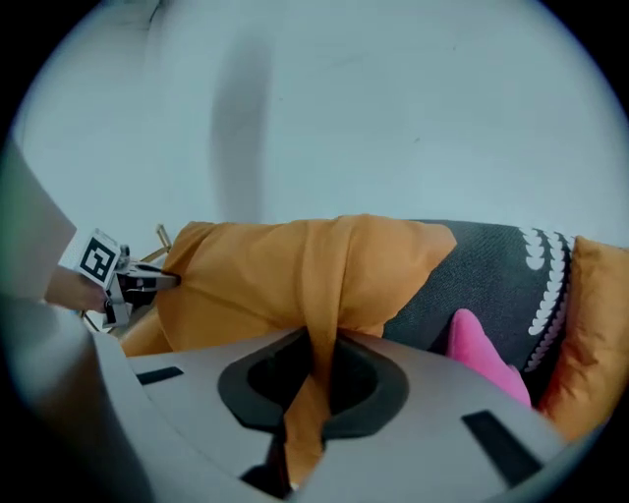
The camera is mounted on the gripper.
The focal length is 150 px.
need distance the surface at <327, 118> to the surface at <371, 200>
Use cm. 17.2 centimetres.
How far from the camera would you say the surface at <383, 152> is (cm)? 20.5 centimetres.
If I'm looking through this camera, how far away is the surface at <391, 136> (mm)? 186 millimetres.
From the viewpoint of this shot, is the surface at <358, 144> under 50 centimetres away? Yes.
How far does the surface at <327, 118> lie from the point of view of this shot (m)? 0.212 metres.
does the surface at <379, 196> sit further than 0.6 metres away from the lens No.
